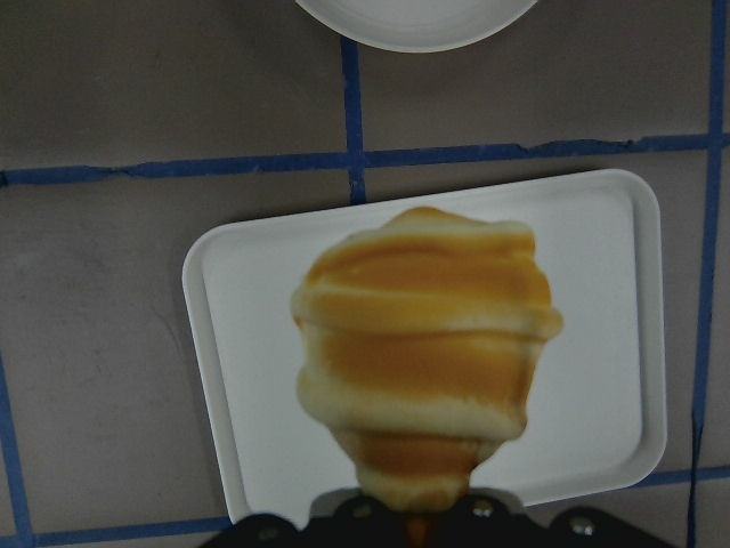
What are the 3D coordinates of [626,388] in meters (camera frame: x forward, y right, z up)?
(0.370, 0.181, -0.080)

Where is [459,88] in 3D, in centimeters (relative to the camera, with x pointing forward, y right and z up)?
(32.8, 5.7, 11.5)

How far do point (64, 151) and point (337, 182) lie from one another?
0.164 metres

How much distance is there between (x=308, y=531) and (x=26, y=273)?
0.968 ft

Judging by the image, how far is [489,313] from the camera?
0.426 feet

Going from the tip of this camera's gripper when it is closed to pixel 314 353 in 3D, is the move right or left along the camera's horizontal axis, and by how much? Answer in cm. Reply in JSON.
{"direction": "left", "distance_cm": 2.5}

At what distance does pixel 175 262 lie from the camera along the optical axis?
1.090 feet

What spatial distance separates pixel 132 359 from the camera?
0.340 meters

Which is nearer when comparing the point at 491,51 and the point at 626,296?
the point at 491,51

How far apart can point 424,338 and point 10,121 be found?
30.8 cm

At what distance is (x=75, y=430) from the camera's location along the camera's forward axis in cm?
34.5

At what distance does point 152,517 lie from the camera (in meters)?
0.358

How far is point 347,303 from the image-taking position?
0.433 ft

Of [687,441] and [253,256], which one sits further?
[687,441]

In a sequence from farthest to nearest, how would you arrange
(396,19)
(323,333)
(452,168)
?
(452,168) → (396,19) → (323,333)

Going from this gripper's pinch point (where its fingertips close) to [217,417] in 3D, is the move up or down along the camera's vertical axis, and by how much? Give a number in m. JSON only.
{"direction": "down", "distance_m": 0.036}

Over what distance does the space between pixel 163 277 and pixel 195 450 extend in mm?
117

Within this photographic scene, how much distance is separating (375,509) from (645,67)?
33.4 centimetres

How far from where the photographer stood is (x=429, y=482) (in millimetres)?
123

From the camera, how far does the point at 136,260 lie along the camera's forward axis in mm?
330

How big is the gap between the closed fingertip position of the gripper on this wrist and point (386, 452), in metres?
0.038

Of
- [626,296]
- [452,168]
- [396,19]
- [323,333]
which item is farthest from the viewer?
[626,296]

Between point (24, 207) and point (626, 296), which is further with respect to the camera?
point (626, 296)

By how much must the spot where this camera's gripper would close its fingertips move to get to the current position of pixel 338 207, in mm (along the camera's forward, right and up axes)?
(175, -30, 100)

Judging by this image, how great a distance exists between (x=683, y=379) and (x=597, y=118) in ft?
0.633

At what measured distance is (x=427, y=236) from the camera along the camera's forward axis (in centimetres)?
14.0

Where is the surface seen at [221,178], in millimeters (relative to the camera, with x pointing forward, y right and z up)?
(326, -89, 59)
